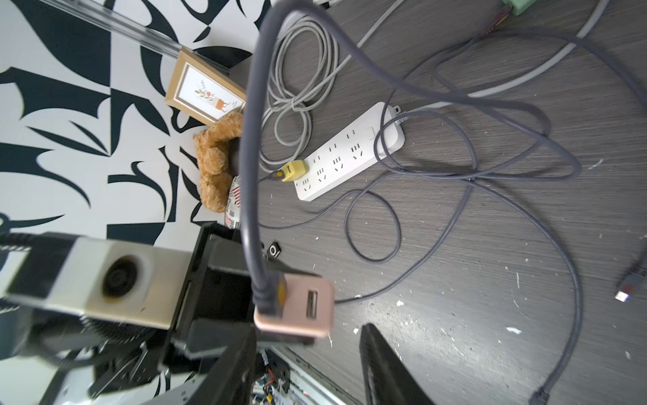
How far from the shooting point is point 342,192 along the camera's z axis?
17.33 inches

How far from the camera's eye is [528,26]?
267 mm

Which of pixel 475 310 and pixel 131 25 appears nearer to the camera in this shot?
pixel 475 310

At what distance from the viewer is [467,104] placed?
0.31 meters

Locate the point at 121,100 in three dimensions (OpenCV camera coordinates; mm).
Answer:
(-493, -252, 587)

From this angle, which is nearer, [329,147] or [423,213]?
[423,213]

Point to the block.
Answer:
(294,307)

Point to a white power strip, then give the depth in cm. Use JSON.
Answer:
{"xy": [349, 154], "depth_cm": 39.6}

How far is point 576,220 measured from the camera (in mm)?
241

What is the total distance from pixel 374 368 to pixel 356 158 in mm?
338

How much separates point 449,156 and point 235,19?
0.56m

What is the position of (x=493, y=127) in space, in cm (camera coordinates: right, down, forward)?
(23.2, -9.1, 28.8)

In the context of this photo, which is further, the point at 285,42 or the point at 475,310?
the point at 285,42

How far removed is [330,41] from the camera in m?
0.45

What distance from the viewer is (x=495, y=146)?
28.7cm

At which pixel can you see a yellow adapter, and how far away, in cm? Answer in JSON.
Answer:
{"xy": [294, 169], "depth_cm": 42.0}

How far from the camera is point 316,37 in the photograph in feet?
1.58

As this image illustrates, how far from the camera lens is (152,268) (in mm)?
131

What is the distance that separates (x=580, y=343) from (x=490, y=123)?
0.801ft

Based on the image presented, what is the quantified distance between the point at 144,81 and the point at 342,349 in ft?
2.61
